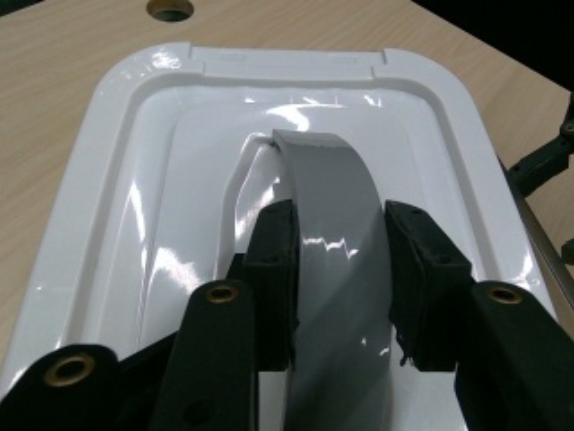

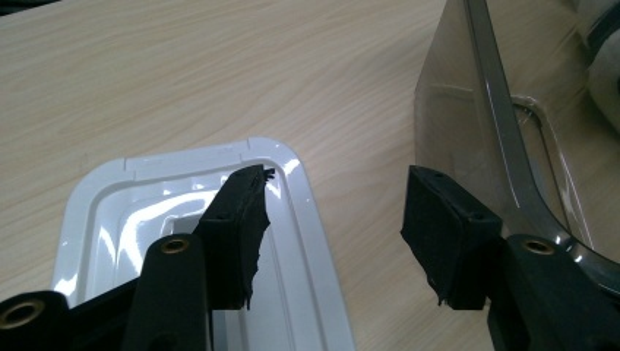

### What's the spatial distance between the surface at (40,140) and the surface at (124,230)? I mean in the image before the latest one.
Approximately 23.3 centimeters.

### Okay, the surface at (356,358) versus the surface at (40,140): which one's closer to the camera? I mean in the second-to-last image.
The surface at (356,358).

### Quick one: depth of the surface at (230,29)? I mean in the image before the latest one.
Approximately 41.7 centimeters.

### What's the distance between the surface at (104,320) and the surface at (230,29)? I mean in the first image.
Approximately 37.9 centimeters.

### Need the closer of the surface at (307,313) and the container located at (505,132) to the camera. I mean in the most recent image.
The container located at (505,132).

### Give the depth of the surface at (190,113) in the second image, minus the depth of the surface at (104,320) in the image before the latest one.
15.5 centimeters.

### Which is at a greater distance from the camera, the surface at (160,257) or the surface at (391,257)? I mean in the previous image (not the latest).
The surface at (160,257).

